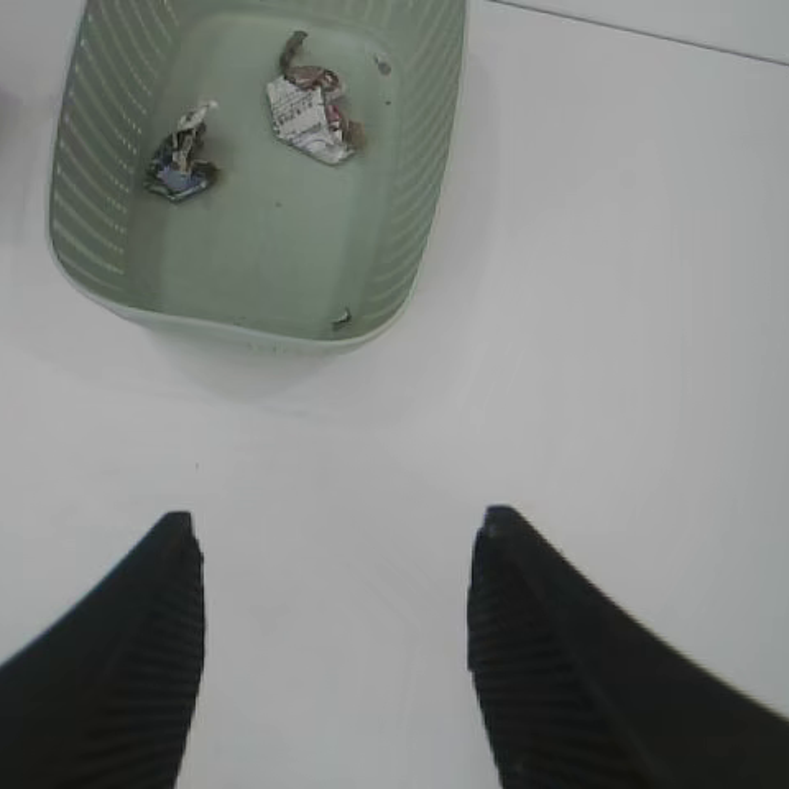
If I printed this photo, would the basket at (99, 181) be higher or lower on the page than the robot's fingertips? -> higher
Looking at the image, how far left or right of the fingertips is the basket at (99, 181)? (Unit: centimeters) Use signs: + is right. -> -10.0
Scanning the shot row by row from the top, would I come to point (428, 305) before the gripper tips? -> yes
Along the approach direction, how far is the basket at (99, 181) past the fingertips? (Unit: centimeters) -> 26.8
